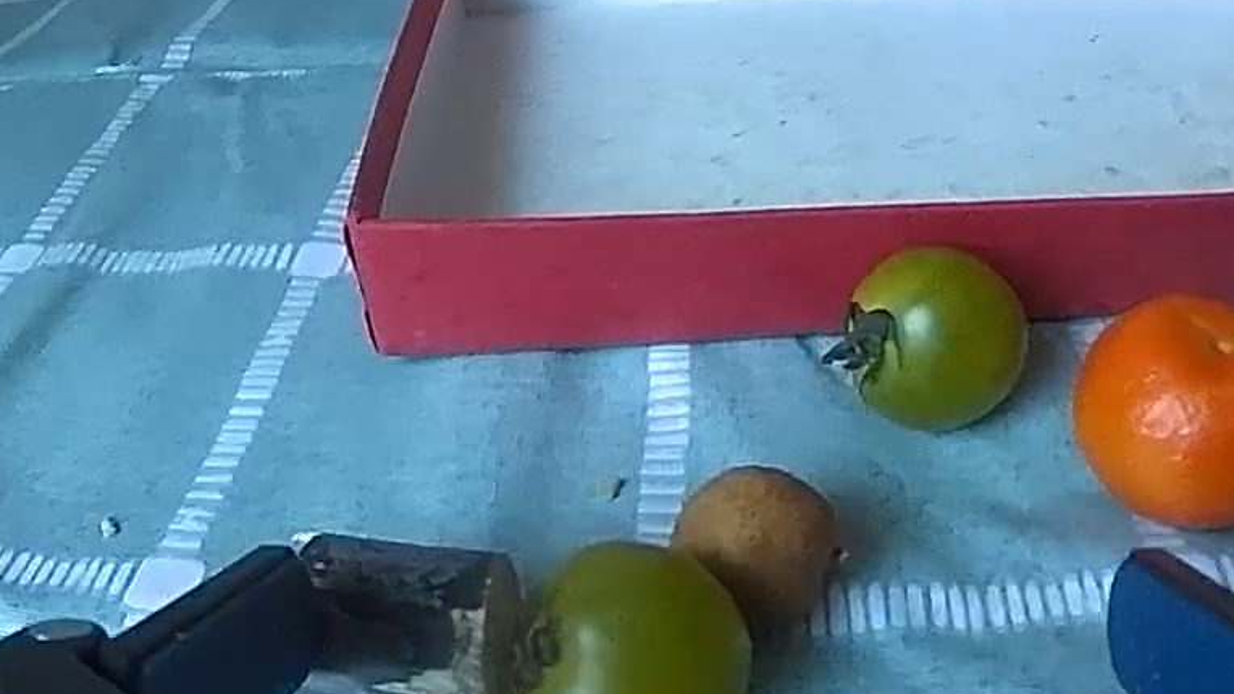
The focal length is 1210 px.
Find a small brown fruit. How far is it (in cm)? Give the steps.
Pixel: (763, 528)
Opposite edges: (709, 480), (819, 598)
Size in pixels = √((819 - 709)² + (598 - 480)²) = 161 px
Physical size ≈ 2.6 cm
Depth = focal length · physical size / size in pixels = 1210 · 2.6 / 161 = 19.5 cm
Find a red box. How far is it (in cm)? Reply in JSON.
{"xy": [672, 120], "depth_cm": 33.1}
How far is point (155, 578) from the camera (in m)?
0.199
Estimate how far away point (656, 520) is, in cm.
21.6
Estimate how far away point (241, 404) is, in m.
0.242
